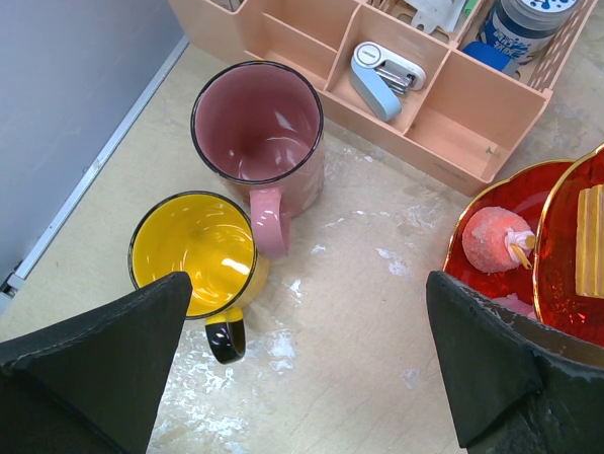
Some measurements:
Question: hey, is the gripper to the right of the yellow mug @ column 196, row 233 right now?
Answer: Yep.

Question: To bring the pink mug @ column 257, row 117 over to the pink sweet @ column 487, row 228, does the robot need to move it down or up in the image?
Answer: Down.

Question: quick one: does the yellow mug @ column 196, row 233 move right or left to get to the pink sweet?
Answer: Right.

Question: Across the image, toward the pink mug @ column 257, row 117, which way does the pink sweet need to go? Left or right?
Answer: Left.

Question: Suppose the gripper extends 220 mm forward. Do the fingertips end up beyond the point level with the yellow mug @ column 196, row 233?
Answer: Yep.

